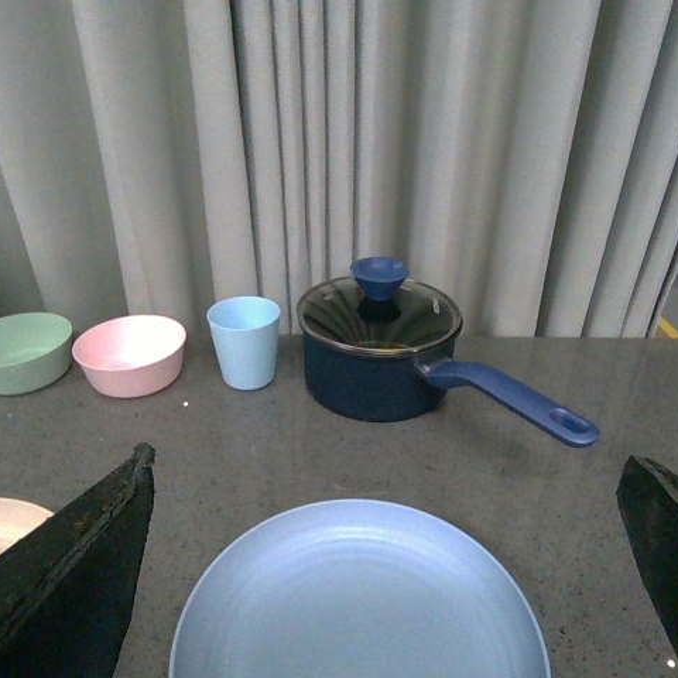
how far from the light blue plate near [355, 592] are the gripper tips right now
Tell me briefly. The distance from the fingertips to the light blue plate near [355, 592] is 0.316 meters.
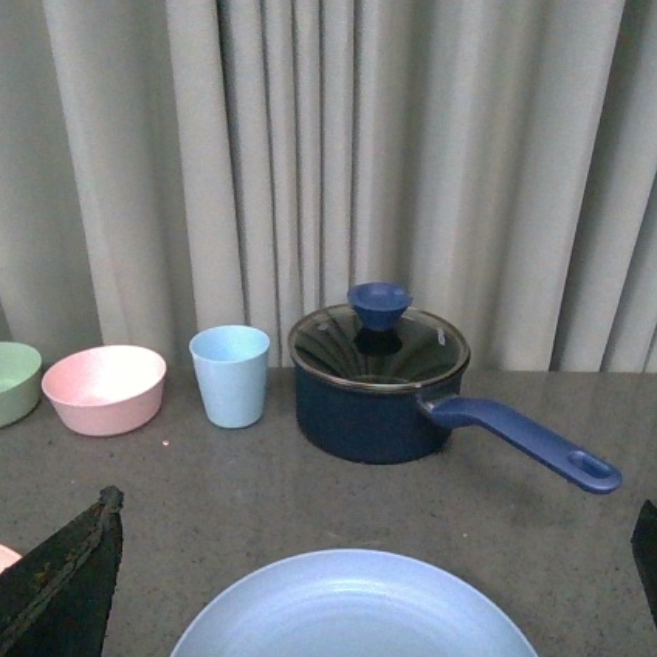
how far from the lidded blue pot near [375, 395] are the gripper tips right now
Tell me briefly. The distance from the fingertips to the lidded blue pot near [375, 395] is 0.416 meters.
